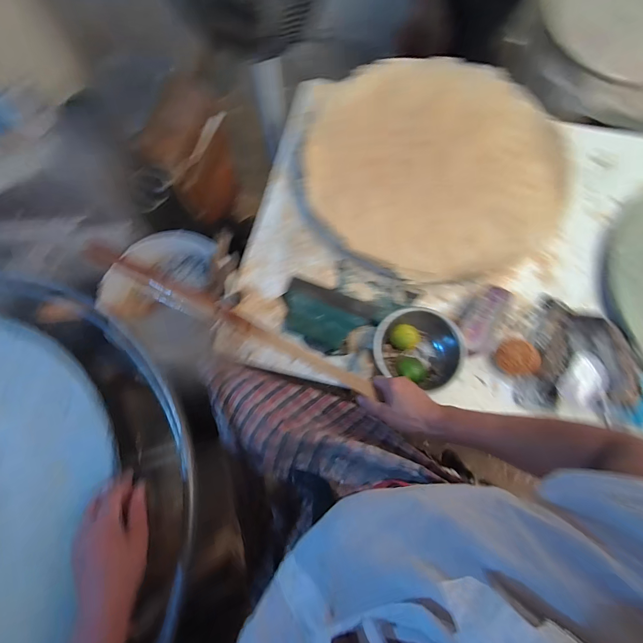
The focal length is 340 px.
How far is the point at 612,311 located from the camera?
0.709 meters

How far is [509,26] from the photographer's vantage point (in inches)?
53.14

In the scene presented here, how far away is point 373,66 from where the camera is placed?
851mm

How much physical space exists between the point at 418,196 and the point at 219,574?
975 mm

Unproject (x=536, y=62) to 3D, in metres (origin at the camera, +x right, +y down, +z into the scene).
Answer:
(0.855, -1.031, 1.350)

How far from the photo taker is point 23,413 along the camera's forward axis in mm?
502

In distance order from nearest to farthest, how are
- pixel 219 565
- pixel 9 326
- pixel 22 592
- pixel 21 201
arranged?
pixel 22 592
pixel 9 326
pixel 21 201
pixel 219 565

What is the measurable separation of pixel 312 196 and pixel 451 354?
1.525ft

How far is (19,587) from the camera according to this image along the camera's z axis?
438 mm

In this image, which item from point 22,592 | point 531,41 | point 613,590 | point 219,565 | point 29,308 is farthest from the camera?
point 531,41

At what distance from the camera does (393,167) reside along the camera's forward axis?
2.596 feet

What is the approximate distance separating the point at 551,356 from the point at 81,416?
0.814 m

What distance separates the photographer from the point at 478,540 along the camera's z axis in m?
0.232

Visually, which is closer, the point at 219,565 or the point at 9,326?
the point at 9,326

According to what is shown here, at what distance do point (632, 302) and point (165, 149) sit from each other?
4.288 ft

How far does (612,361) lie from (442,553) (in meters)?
0.580

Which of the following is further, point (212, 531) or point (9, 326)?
point (212, 531)

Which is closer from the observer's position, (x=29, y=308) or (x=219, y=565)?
(x=29, y=308)

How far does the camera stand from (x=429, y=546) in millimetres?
246

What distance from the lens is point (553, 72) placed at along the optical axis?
1.306 meters

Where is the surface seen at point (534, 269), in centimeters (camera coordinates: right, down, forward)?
(47.6, -11.6, 75.8)

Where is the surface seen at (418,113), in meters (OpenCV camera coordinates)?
(0.235, -0.506, 0.824)

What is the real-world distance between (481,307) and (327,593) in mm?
582
